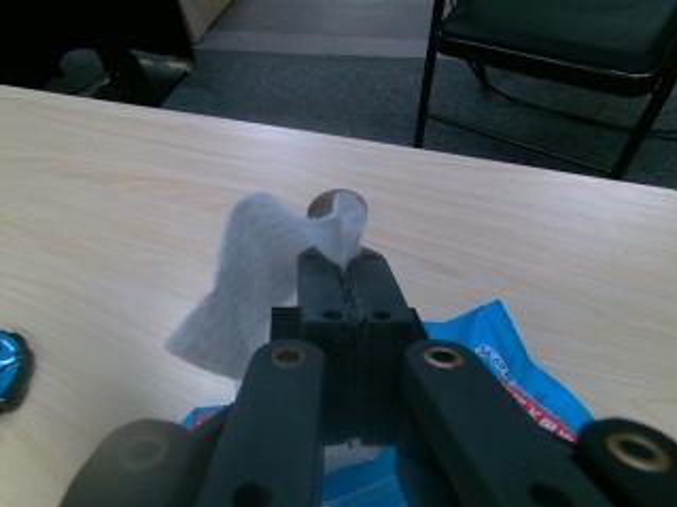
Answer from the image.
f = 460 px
Give me the range from the camera to the spot at column 9, row 357. Measure in meters.
0.318 metres

I'm wondering how far the spot at column 9, row 357 is from the spot at column 531, row 121. Measure in meters.
1.332 metres

Say how far the spot at column 134, row 71 is from the spot at column 32, row 317. Measure in meters.
1.481 metres

The spot at column 531, row 121 or the spot at column 385, row 378: which one is farther away from the camera?
The spot at column 531, row 121

In this image, which is closer: the spot at column 588, row 395 or the spot at column 134, row 71?
The spot at column 588, row 395

I need to know which is nearer the camera, the spot at column 32, row 317 or the spot at column 162, row 196.
The spot at column 32, row 317

